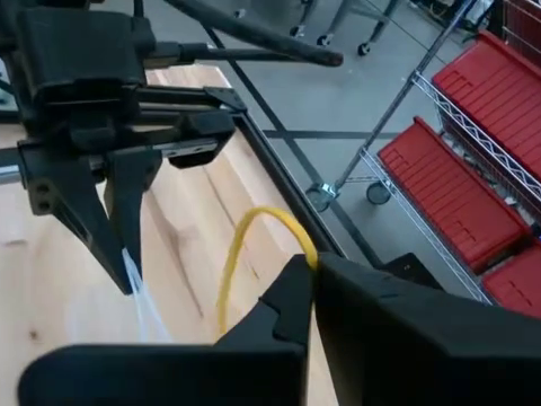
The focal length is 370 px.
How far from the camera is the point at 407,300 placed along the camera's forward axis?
6.1cm

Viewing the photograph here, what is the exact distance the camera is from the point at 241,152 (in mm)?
568

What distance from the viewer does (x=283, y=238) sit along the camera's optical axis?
47.7 centimetres

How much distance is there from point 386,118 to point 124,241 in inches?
50.57

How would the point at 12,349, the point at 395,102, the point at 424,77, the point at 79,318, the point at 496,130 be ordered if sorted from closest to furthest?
1. the point at 12,349
2. the point at 79,318
3. the point at 496,130
4. the point at 424,77
5. the point at 395,102

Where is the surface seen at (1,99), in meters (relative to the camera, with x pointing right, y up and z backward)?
(-0.310, 0.119, -0.419)

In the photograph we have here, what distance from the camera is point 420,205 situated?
1.273 meters

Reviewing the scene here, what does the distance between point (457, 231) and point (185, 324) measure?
3.557 feet

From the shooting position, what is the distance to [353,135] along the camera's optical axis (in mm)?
2332

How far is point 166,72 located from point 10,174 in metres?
0.482

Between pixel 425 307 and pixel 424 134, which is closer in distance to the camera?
pixel 425 307

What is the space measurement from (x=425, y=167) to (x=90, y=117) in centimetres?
126.2

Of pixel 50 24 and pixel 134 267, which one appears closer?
pixel 50 24

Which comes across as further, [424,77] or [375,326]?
[424,77]

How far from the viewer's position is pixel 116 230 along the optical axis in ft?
0.680

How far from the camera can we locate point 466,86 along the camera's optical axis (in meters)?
1.119

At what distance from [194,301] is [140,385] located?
0.351 metres

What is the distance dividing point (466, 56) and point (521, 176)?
1.417 ft

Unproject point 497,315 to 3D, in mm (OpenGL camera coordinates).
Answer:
(33, -16, -52)

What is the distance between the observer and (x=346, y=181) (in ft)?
5.202

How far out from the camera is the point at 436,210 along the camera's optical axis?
123.5cm

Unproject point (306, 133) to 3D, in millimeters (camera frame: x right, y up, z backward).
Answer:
(206, 401, -2115)

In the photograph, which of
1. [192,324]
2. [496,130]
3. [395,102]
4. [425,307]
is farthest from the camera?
[395,102]
